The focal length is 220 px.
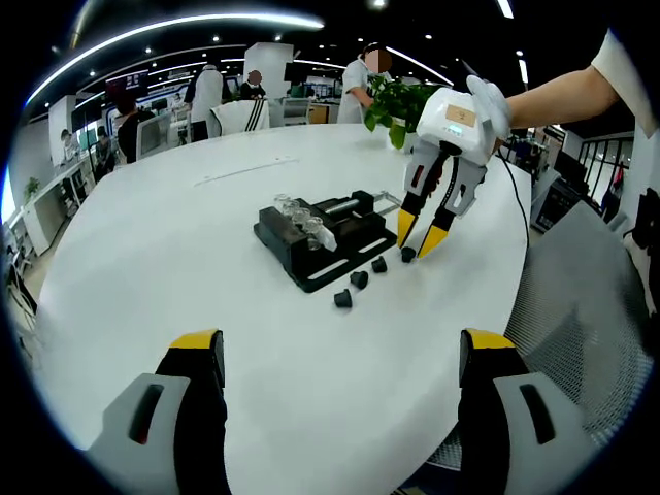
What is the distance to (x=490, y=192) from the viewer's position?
0.559 meters

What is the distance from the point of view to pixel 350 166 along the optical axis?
55.8 centimetres

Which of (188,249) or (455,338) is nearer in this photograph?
(455,338)

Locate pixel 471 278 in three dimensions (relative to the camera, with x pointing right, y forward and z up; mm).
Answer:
(178, 247, -50)

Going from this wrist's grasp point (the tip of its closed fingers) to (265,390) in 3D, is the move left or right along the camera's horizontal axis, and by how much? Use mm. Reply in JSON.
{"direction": "left", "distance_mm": 58}

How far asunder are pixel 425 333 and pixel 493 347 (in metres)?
0.115

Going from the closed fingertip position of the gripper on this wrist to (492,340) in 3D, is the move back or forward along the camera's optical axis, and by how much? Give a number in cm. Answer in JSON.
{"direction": "back", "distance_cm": 3.7}

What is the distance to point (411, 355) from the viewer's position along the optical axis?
165 mm

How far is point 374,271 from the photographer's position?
24.6 cm

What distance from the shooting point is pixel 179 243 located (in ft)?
0.828

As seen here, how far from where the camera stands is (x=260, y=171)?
1.598 ft

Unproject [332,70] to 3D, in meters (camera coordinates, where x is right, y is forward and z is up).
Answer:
(-0.125, 4.328, 4.328)

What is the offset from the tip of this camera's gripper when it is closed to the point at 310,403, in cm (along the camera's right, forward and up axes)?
(-2.3, 1.1, -6.1)

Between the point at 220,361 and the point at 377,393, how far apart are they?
0.118m

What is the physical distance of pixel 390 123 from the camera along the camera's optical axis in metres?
0.700

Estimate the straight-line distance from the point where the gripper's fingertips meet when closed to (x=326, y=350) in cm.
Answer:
6.2

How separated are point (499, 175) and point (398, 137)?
577mm

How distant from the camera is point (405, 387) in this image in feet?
0.460

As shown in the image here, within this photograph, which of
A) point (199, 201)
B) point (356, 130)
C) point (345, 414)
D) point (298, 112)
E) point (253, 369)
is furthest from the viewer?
point (298, 112)

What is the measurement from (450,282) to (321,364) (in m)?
0.181

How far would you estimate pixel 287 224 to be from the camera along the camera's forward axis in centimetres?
23.7

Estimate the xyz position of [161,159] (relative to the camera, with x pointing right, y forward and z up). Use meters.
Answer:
(-0.731, 0.640, 0.338)

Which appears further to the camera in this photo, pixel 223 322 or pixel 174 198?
pixel 174 198

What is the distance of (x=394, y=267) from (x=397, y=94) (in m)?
0.686

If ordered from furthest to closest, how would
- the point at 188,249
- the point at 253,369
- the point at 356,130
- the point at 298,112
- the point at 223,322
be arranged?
the point at 298,112, the point at 356,130, the point at 188,249, the point at 223,322, the point at 253,369

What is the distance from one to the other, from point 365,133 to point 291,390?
1.130m

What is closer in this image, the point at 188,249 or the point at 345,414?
the point at 345,414
